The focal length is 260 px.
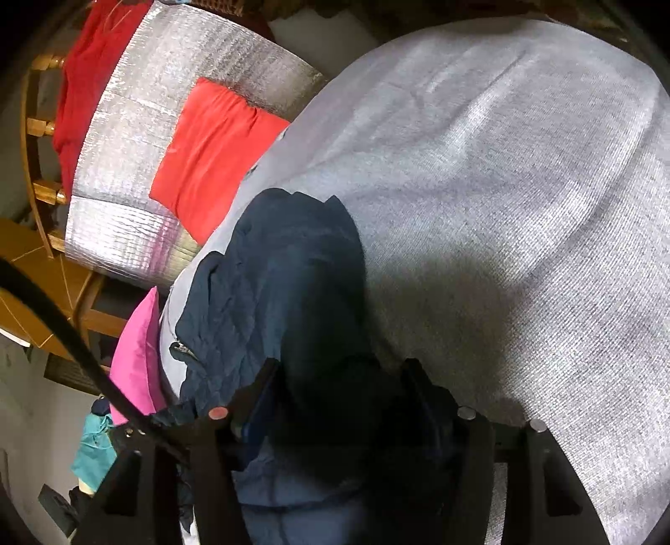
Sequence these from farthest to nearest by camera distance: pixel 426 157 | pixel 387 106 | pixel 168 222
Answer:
pixel 168 222 → pixel 387 106 → pixel 426 157

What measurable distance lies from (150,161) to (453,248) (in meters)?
0.861

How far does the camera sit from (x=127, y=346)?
1.462 ft

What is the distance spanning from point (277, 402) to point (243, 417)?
0.029 m

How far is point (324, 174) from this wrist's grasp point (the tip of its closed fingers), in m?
0.147

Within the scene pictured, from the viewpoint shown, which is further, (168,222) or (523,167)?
(168,222)

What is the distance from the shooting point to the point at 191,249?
0.833 m

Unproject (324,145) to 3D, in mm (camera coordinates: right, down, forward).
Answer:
(-14, -151, 229)

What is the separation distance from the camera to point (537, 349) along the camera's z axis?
2.71 inches

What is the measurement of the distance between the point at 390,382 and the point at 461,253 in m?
0.062

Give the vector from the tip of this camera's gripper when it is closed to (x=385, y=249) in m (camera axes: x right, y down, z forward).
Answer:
(0.023, -0.060, 0.003)

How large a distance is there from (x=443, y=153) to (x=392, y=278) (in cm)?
7.6

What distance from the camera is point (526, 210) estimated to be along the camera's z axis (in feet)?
0.262

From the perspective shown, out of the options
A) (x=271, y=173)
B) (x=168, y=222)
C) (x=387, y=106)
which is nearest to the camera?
(x=387, y=106)

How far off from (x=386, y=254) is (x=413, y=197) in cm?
3.4

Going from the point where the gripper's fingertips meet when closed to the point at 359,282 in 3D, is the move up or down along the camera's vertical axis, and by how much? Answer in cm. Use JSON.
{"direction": "up", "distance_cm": 4.3}

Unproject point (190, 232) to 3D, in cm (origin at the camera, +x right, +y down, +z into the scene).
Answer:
(-40.4, -17.0, 60.5)

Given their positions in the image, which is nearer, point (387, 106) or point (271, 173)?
point (387, 106)

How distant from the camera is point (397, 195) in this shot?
13.4 cm

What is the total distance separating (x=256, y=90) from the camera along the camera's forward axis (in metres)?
0.523

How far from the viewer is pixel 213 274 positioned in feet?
0.985

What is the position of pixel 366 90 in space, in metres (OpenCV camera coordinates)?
(0.028, -0.209, 0.203)

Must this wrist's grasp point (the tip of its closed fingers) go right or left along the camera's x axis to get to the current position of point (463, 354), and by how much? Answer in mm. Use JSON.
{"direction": "right", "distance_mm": 49}

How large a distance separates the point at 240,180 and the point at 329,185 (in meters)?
0.420

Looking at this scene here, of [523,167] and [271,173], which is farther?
[271,173]

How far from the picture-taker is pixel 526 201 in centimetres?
8.1

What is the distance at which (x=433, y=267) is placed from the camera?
0.109 m
